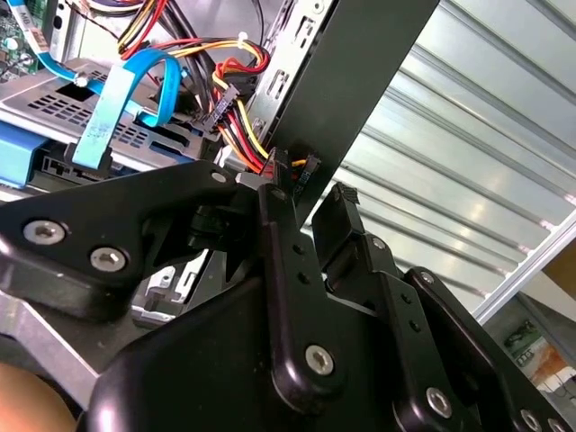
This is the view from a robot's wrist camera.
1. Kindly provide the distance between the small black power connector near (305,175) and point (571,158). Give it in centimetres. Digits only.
39.4
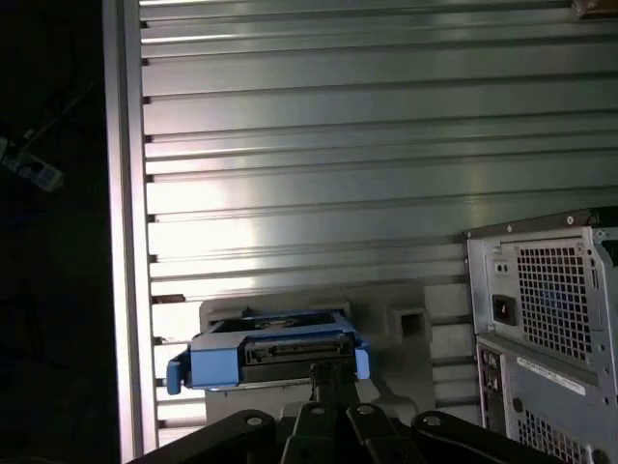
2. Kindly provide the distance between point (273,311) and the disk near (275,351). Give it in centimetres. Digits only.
14.6
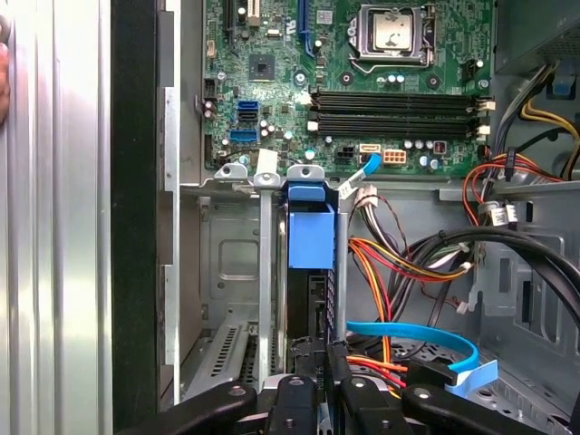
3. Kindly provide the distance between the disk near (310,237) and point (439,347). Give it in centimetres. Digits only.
21.8
